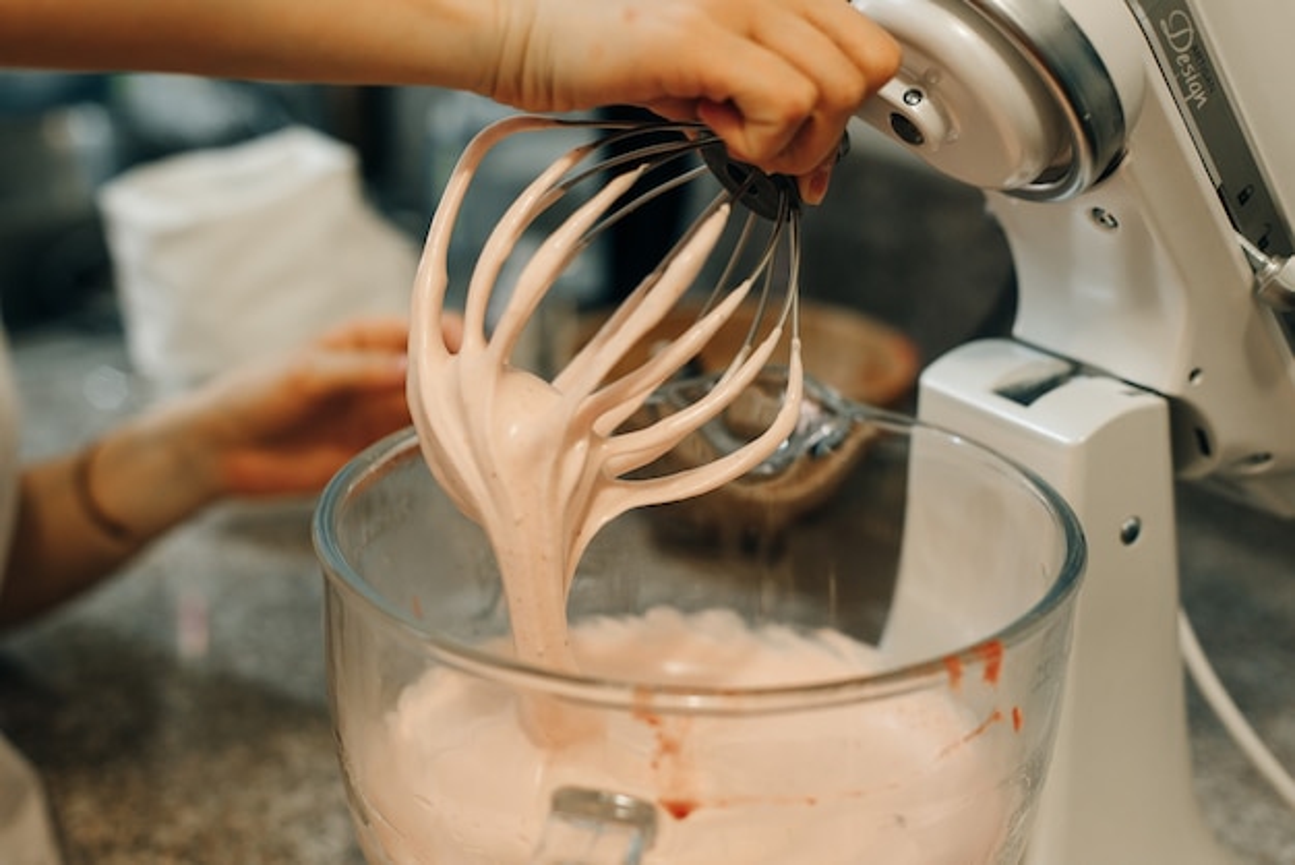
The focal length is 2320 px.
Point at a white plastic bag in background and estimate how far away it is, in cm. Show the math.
Position in the image: (245, 253)
Opposite edges: (116, 282), (394, 228)
Size in pixels = sqrt((394 - 116)^2 + (282 - 228)^2) = 283 px
Physical size: about 16.4 cm
Distance from the camera = focal length * physical size / size in pixels = 2320 * 16.4 / 283 = 134.4 cm
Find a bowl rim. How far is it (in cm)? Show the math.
Position in the image: (710, 692)
Opposite edges: (325, 574), (1070, 617)
Size in pixels = sqrt((1070 - 325)^2 + (617 - 574)^2) = 746 px
Physical size: about 20.6 cm
Distance from the camera = focal length * physical size / size in pixels = 2320 * 20.6 / 746 = 64.1 cm
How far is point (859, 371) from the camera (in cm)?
117.3
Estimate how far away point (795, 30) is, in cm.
67.3
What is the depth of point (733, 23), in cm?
67.6
